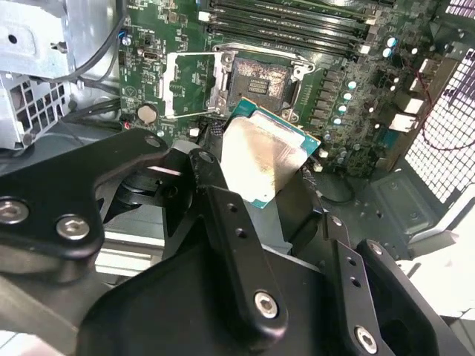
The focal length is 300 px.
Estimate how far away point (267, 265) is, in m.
0.072
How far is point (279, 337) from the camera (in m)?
0.059
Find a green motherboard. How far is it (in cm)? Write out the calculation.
Position in the image: (323, 64)
Opposite edges: (121, 88), (407, 88)
Size in the image = 407 − 121 = 286 px
Actual size ≈ 29.4 cm
Distance from the camera = focal length × actual size ÷ size in the image = 300 × 29.4 ÷ 286 = 30.8 cm
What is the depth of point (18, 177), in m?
0.064
